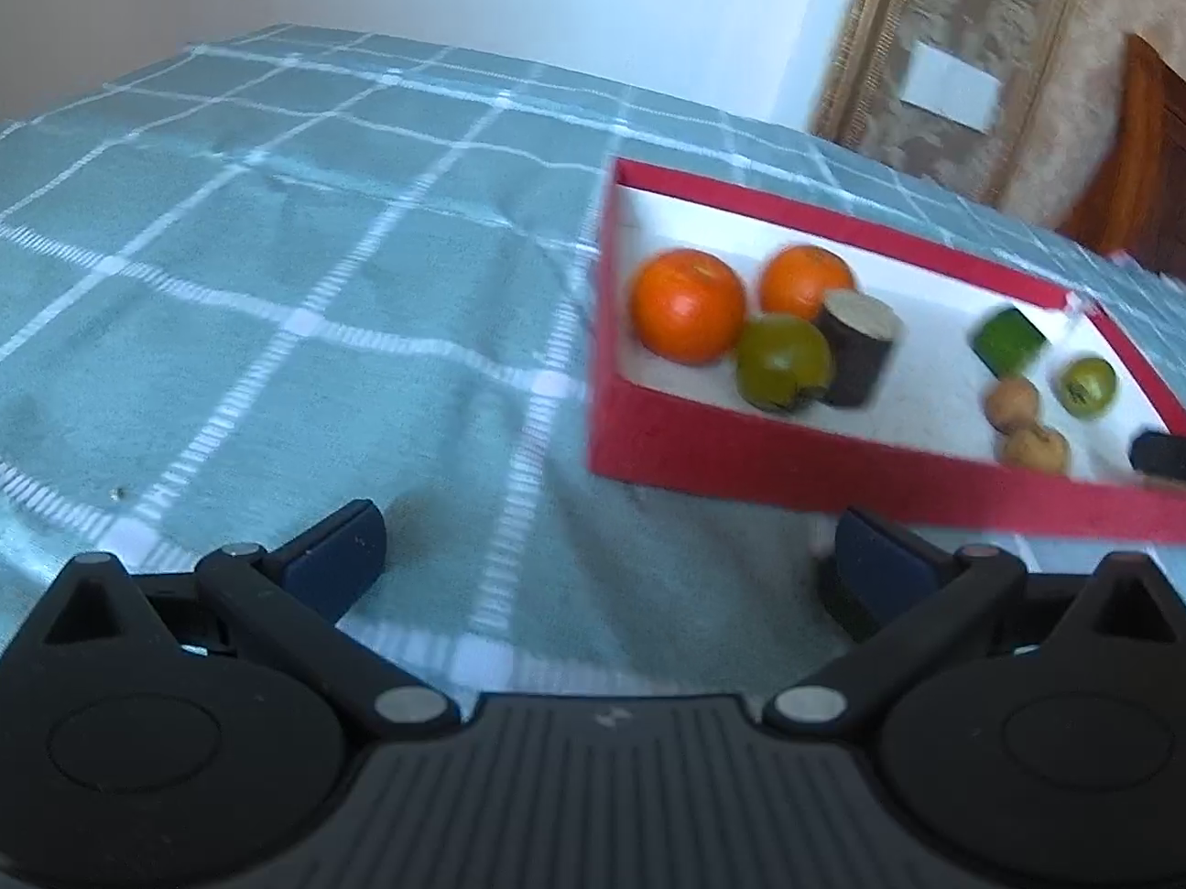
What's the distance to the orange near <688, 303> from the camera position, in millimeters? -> 234 millimeters or so.
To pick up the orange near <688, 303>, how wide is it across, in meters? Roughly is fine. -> Approximately 0.04 meters.
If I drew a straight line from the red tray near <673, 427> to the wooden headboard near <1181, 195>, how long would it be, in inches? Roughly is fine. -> approx 56 inches
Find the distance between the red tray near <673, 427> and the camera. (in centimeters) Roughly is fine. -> I'd say 18 centimeters.
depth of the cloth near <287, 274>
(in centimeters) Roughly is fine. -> Around 24 centimeters.
